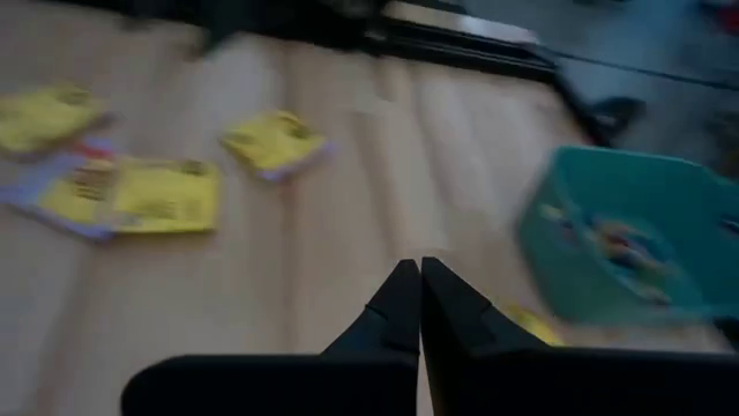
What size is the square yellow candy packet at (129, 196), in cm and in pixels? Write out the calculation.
Actual size ≈ 12.9 cm
Edge pixels: (32, 174), (215, 216)
Apparent size = √((215 - 32)² + (216 - 174)²) = 188 px
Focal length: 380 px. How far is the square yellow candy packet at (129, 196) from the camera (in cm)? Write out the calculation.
Depth = focal length · actual size / apparent size = 380 · 12.9 / 188 = 26.1 cm
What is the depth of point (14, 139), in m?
0.278
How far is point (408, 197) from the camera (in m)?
0.352
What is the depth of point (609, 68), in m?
2.942
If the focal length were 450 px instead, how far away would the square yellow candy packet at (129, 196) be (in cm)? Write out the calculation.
Depth = focal length · actual size / apparent size = 450 · 12.9 / 188 = 30.9 cm
